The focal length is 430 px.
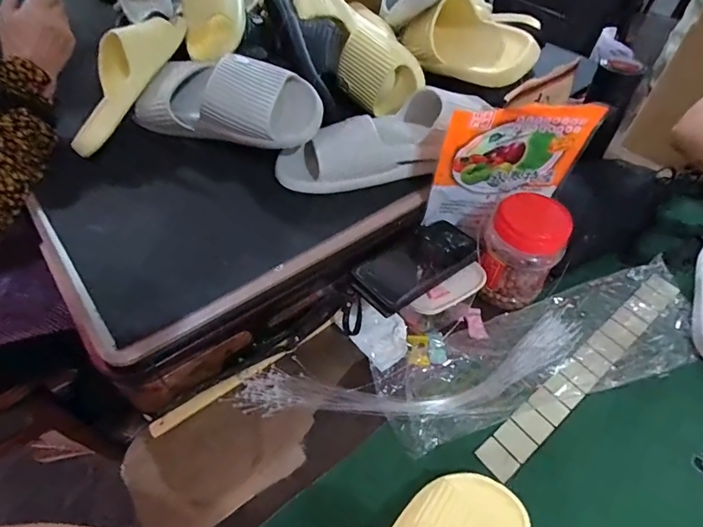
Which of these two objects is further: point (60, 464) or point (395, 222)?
point (60, 464)

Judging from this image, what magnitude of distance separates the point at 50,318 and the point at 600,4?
1400 millimetres

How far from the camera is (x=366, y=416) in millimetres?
481

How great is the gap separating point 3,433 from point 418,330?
0.813 metres

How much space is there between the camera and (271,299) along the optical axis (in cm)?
48.5

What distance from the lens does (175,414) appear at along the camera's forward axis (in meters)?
0.477

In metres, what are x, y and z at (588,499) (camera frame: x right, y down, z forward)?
(0.243, 0.241, 0.443)

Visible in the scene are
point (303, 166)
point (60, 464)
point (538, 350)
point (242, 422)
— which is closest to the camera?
point (242, 422)

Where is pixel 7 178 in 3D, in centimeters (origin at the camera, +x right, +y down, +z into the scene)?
(-41.2, -10.1, 52.3)

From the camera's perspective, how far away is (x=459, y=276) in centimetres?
52.3

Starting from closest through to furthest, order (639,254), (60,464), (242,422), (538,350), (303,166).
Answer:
(242,422) → (538,350) → (303,166) → (639,254) → (60,464)

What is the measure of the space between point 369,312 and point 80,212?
384 mm

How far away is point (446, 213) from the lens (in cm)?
58.4

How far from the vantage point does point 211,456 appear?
1.500 feet

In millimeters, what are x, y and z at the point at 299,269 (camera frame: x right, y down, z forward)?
(-59, 7, 496)

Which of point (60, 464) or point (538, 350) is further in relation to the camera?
point (60, 464)

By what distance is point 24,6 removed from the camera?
552mm

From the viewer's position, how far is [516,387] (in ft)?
1.626

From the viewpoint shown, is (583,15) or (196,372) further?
(583,15)

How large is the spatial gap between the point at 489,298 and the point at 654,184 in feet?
1.105

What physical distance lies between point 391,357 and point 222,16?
1.808 feet

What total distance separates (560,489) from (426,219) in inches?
13.47

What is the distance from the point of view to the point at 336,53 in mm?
606
